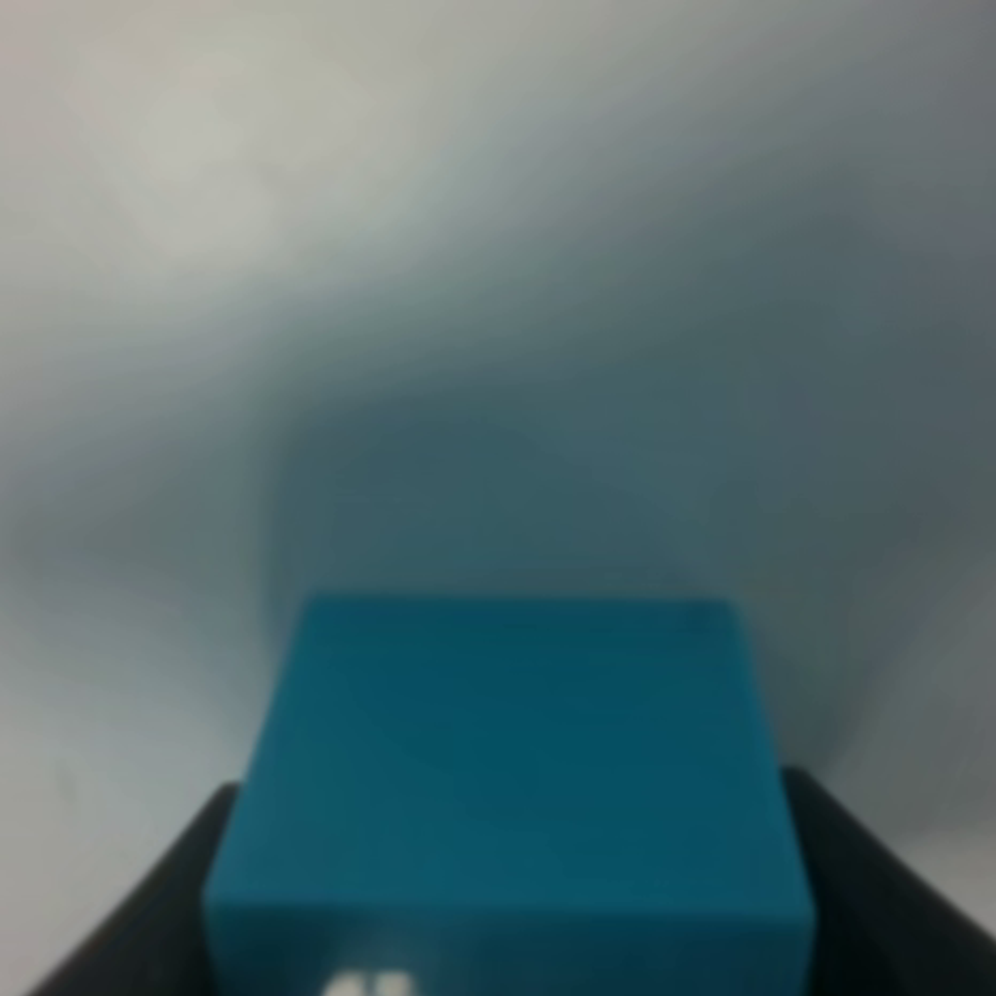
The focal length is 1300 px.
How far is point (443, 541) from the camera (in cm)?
12.1
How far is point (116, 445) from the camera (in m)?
0.119
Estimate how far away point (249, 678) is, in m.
0.129
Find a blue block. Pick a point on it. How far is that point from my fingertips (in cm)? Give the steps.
Where the fingertips would meet: pixel (484, 839), depth ~ 12.0 cm
Blue block: pixel (511, 817), depth ~ 9.9 cm
Forward = object depth - fingertip depth = 9.9 - 12.0 = -2.1 cm
Right of the fingertips ~ 0.2 cm
Down from the fingertips ~ -0.7 cm
Total distance = sqrt(forward**2 + right**2 + down**2) = sqrt((-2.1)**2 + 0.2**2 + (-0.7)**2) = 2.2 cm
